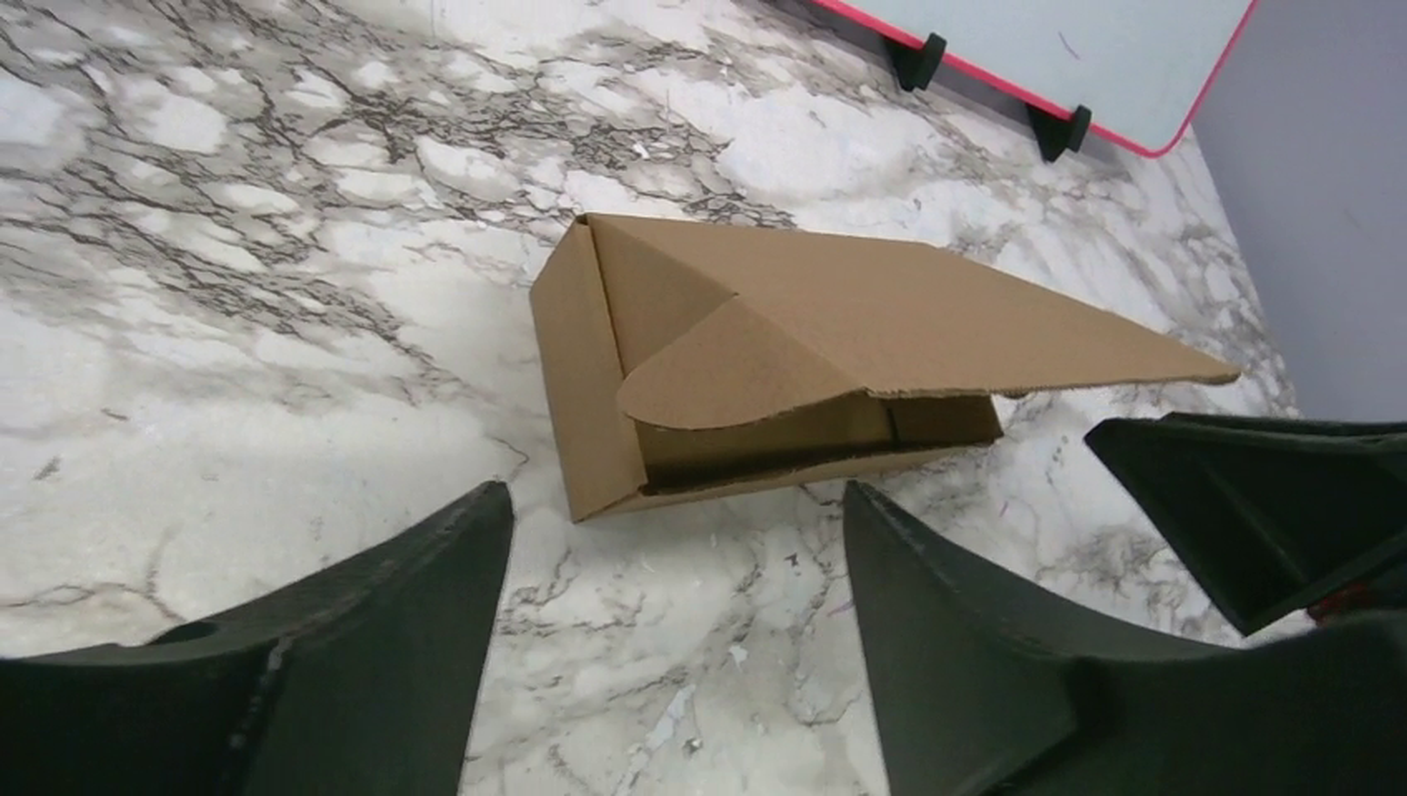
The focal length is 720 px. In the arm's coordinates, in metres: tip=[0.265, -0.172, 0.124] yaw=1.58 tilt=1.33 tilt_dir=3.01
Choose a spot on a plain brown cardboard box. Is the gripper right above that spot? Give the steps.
Plain brown cardboard box: at (769, 357)
Where the gripper would land: (515, 584)
Offset right in the image ≈ 0.010 m
Offset up in the image ≈ 0.026 m
Image right, in the arm's axes = (cos(yaw), sin(yaw)) = (cos(1.58), sin(1.58)) = (-0.009, 1.000)
Image up, in the arm's axes = (-sin(yaw), cos(yaw)) = (-1.000, -0.009)
Move = offset right × image right + offset up × image up = 0.010 × (-0.009, 1.000) + 0.026 × (-1.000, -0.009) = (-0.026, 0.010) m
Target = tip + move = (0.265, -0.172) + (-0.026, 0.010) = (0.239, -0.162) m
Length of the move = √((-0.026)² + 0.010²) = 0.028 m
Lined up (within 0.02 m)? 0.028 ≥ 0.02, so no
